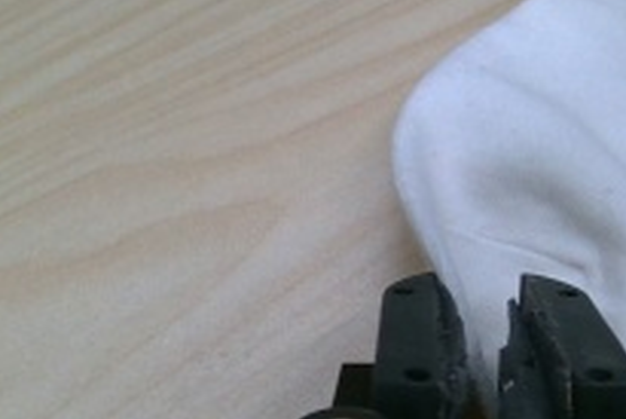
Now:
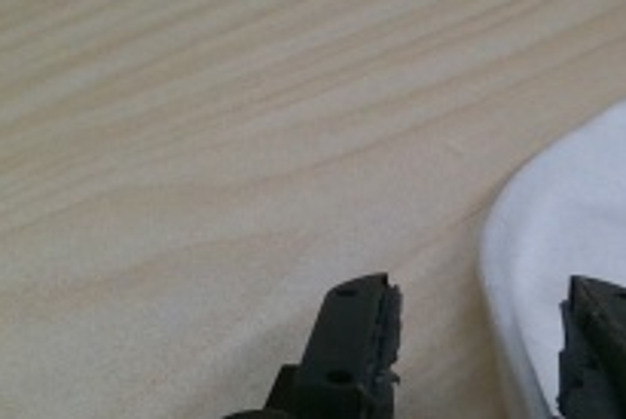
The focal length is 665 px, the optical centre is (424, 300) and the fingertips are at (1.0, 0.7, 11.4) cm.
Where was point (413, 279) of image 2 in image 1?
[388, 241]
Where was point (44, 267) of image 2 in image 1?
[34, 246]
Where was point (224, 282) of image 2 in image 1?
[201, 252]
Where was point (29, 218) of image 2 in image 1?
[22, 200]
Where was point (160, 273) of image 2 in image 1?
[140, 246]
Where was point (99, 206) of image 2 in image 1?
[86, 185]
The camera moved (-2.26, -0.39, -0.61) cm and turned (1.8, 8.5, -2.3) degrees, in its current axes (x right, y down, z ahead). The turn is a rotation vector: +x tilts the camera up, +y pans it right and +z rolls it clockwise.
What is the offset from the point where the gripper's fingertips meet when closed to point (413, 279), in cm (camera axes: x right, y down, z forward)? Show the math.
In image 1: (388, 241)
Lens distortion: small
Without the rotation = (388, 241) rotated by (-1.8, -8.5, 2.3) degrees = (290, 258)
Disparity in x = 290 - 413 = -123 px
Pixels from centre = 290 - 424 = -134 px
Depth = (focal length * move right - pixels from centre * move ahead) / disparity = (665 * (-2.26) - (-134) * (-0.61)) / (-123) = (-1502.9 - 81.74) / (-123) = -1584.64 / (-123) = 12.9 cm
Right of the camera = (x - centre x) * depth / focal length = (413 - 424) * 12.9 / 665 = -0.2 cm
Down from the camera = (y - centre y) * depth / focal length = (279 - 300) * 12.9 / 665 = -0.4 cm
Offset = (right, down, depth) - fingertips = (-0.2, -0.4, 12.9) - (1.0, 0.7, 11.4) = (-1.2, -1.1, 1.5) cm
Between the fingers? no
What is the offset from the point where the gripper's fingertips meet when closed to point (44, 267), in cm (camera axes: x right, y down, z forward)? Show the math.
In image 1: (34, 246)
Lens distortion: small
Without the rotation = (34, 246) rotated by (-1.8, -8.5, 2.3) degrees = (-109, 243)
Disparity in x = -109 - 44 = -153 px
Pixels from centre = -109 - 424 = -533 px
Depth = (focal length * move right - pixels from centre * move ahead) / disparity = (665 * (-2.26) - (-533) * (-0.61)) / (-153) = (-1502.9 - 325.13) / (-153) = -1828.03 / (-153) = 11.9 cm
Right of the camera = (x - centre x) * depth / focal length = (44 - 424) * 11.9 / 665 = -6.8 cm
Down from the camera = (y - centre y) * depth / focal length = (267 - 300) * 11.9 / 665 = -0.6 cm
Offset = (right, down, depth) - fingertips = (-6.8, -0.6, 11.9) - (1.0, 0.7, 11.4) = (-7.8, -1.3, 0.5) cm
Between the fingers? no
